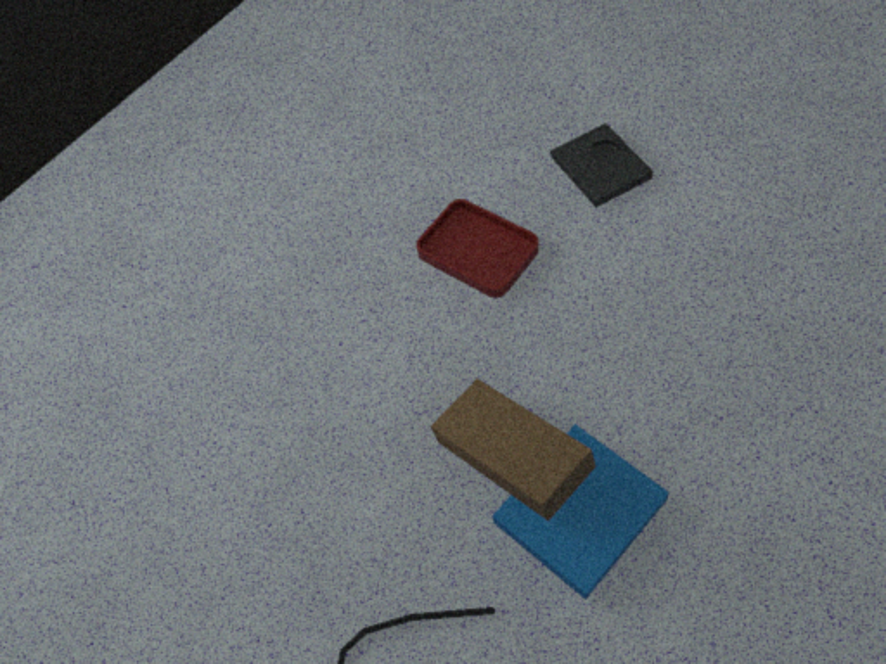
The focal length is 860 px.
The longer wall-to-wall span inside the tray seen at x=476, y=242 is 71mm.
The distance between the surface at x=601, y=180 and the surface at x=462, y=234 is 109mm.
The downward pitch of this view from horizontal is 58 degrees.
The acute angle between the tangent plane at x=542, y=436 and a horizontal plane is 12 degrees.
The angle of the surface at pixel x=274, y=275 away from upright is 90 degrees.
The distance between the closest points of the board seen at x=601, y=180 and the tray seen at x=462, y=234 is 53mm.
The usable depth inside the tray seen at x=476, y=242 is 8mm.
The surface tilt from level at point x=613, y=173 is 0 degrees.
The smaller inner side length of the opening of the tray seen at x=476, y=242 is 51mm.
